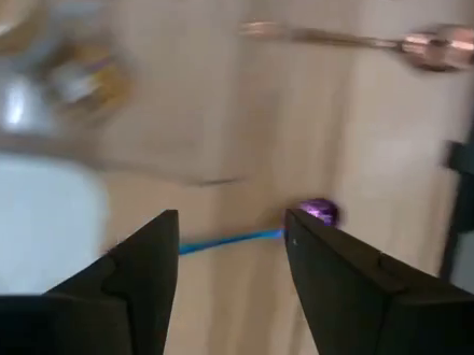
(1) Side offset from my fingertips to the copper spoon in cm? Tell me briefly.
Solution: Maybe 19.9 centimetres right.
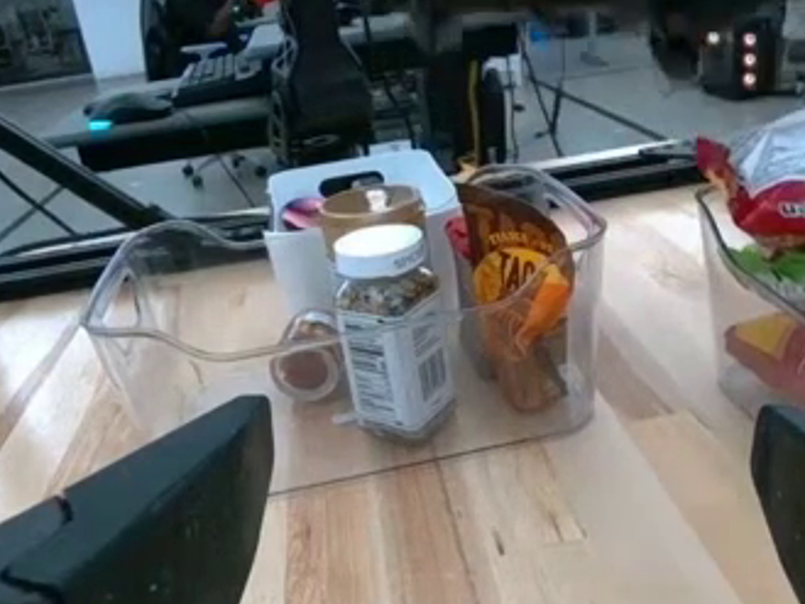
(2) Side offset from my fingertips to the white printed label at x=397, y=360 in cm? Tell me briefly.
Solution: Maybe 3.4 centimetres left.
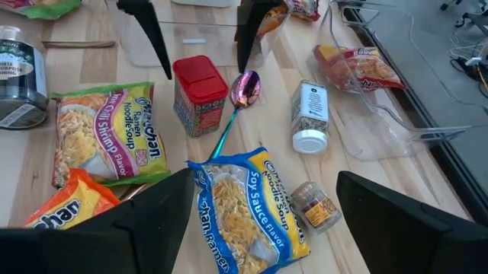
(3) Side offset from my fingertips to the iridescent spoon at x=246, y=86 in cm? Tell me briefly.
Solution: Maybe 0.8 centimetres left.
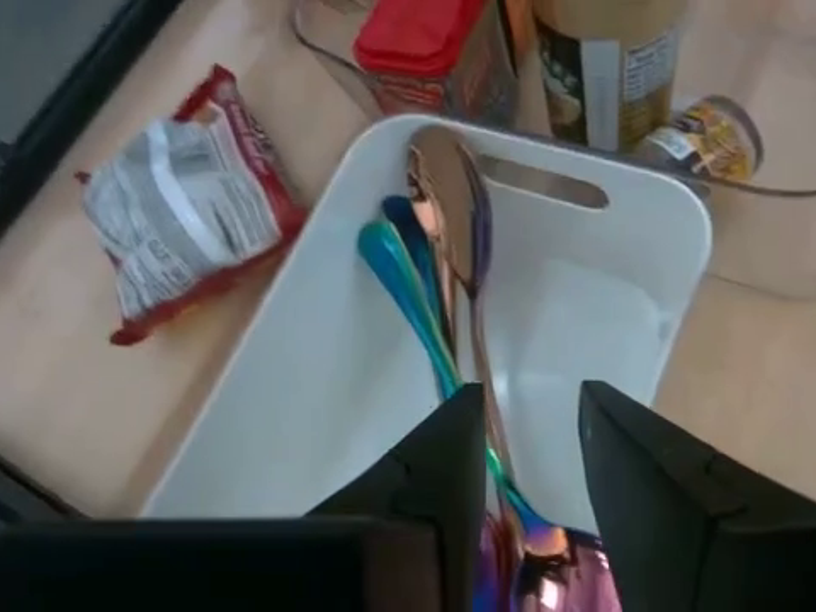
(4) Side offset from my fingertips to the packet at x=198, y=218 in cm? Tell me briefly.
Solution: Maybe 16.2 centimetres left.
